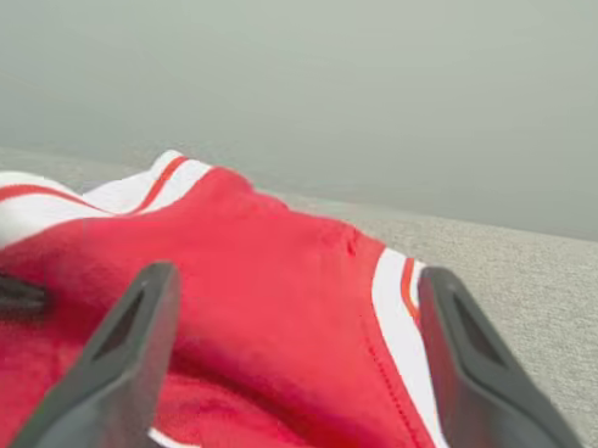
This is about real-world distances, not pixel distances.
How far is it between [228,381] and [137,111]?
545mm

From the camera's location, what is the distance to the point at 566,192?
60.3cm

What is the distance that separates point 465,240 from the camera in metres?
0.373

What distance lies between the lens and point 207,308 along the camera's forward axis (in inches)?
6.66

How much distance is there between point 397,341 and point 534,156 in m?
0.464

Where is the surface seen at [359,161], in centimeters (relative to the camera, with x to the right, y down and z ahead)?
(6.3, -6.6, 63.2)

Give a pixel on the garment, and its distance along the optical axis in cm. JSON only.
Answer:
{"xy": [278, 340], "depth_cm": 16.7}

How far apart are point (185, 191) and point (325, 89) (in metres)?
0.437

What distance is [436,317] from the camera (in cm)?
9.5

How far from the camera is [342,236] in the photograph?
21.4 centimetres

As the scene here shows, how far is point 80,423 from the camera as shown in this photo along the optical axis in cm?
7.3

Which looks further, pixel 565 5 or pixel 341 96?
pixel 341 96

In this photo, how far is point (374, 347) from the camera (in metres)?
0.178

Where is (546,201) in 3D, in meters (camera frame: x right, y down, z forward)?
(0.249, -0.022, 0.613)

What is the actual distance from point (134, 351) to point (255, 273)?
0.094 metres

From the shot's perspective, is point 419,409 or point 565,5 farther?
point 565,5

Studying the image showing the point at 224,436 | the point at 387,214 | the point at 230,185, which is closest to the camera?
the point at 224,436

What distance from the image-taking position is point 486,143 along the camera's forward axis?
0.594m
